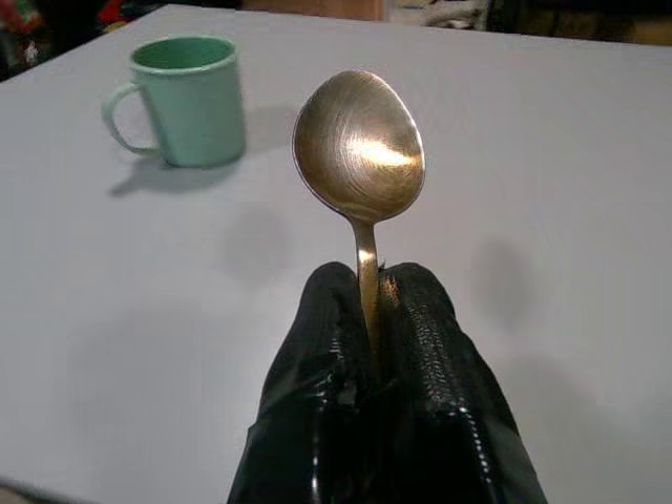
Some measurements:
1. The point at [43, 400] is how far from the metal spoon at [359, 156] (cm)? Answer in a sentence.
The real-world distance between the metal spoon at [359, 156] and the point at [43, 400] is approximately 18.3 cm.
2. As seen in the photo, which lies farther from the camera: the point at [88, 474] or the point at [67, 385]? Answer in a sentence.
Given the point at [88, 474] and the point at [67, 385], the farther one from the lens is the point at [67, 385].
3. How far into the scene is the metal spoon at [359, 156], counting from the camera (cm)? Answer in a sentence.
In camera coordinates, the metal spoon at [359, 156] has a depth of 12.4 cm.
